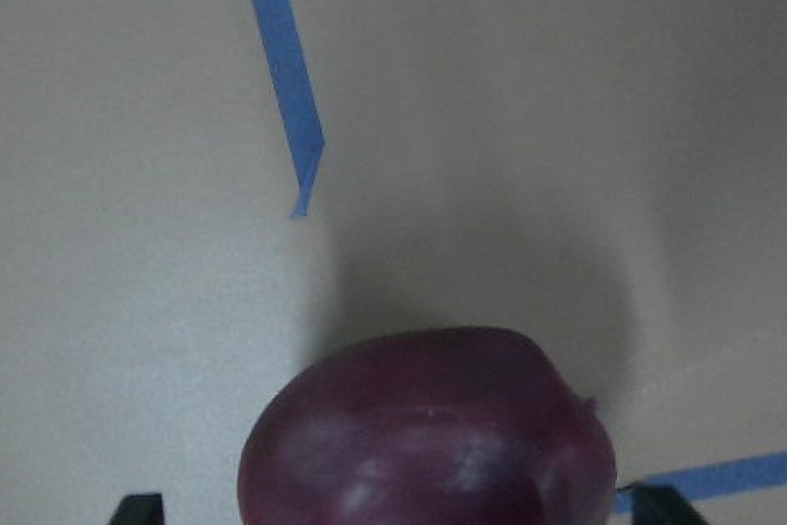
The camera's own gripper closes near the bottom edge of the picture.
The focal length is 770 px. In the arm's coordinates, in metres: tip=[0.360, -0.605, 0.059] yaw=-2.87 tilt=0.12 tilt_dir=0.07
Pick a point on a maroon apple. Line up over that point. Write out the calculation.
Maroon apple: at (426, 477)
Going straight down, the gripper lands at: (394, 496)
Offset right in the image ≈ 0.007 m
Offset up in the image ≈ 0.003 m
Image right, in the arm's axes = (cos(yaw), sin(yaw)) = (cos(-2.87), sin(-2.87)) = (-0.963, -0.268)
Image up, in the arm's axes = (-sin(yaw), cos(yaw)) = (0.268, -0.963)
Move = offset right * image right + offset up * image up = 0.007 * (-0.963, -0.268) + 0.003 * (0.268, -0.963) = (-0.006, -0.005) m
Goal = tip + move = (0.360, -0.605) + (-0.006, -0.005) = (0.354, -0.610) m
Distance to move = sqrt((-0.006)^2 + (-0.005)^2) = 0.008 m
Already lined up (within 0.02 m)? 0.008 < 0.02, so yes
